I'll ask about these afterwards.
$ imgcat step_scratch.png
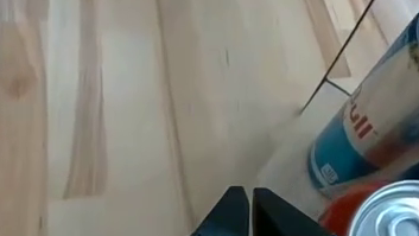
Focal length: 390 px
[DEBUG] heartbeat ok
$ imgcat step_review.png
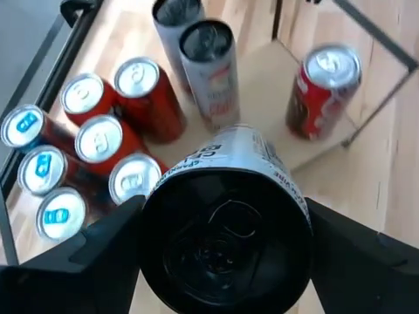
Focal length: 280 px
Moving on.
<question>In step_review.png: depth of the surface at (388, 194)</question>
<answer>Approx. 39.8 centimeters.</answer>
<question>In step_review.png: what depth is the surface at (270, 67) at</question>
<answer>Approx. 44.5 centimeters.</answer>
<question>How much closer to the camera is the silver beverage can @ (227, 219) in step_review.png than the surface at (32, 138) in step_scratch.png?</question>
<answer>21.3 centimeters.</answer>
